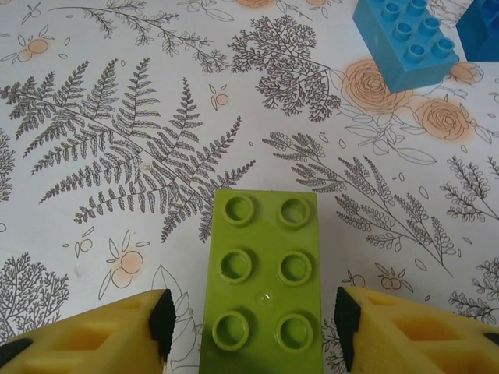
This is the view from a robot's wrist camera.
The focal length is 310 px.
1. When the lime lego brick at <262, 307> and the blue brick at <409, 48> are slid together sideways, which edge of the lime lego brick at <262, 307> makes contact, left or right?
right
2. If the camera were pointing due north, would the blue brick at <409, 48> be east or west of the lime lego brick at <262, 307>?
east
